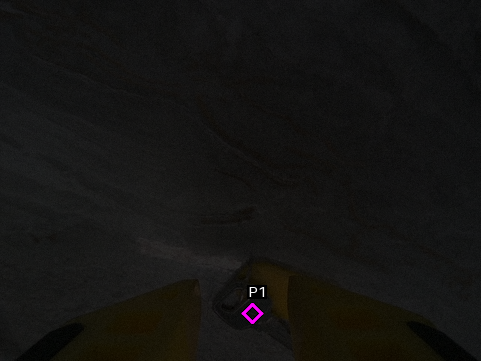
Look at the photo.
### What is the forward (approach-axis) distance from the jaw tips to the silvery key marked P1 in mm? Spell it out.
Twenty-two millimetres.

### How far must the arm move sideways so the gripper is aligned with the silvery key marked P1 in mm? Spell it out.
Four millimetres right.

